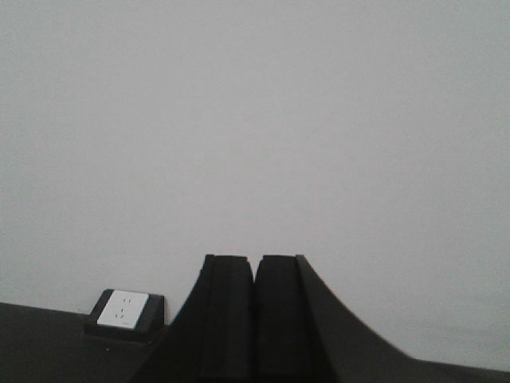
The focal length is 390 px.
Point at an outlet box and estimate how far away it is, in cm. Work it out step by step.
Pixel: (123, 315)
Edge pixels: (92, 312), (164, 320)
Apparent size = sqrt((164 - 92)^2 + (320 - 312)^2) = 72 px
Physical size: about 15.7 cm
Depth = focal length * physical size / apparent size = 390 * 15.7 / 72 = 85.0 cm
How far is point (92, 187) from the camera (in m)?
0.902
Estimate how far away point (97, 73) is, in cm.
84.5
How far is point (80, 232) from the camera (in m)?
0.934
